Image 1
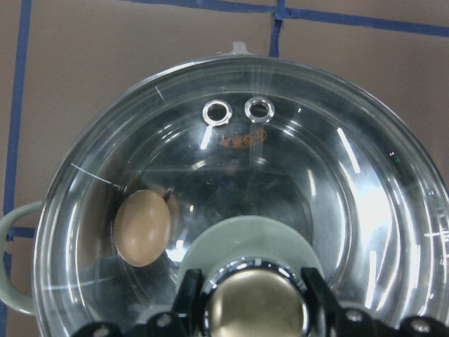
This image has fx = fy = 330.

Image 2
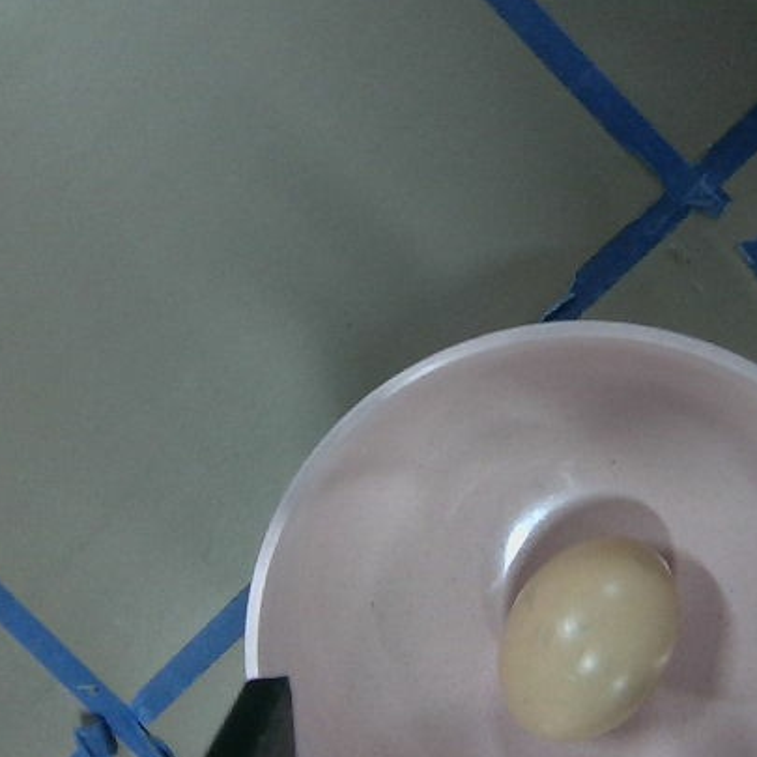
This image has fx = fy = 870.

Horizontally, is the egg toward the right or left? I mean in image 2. Right.
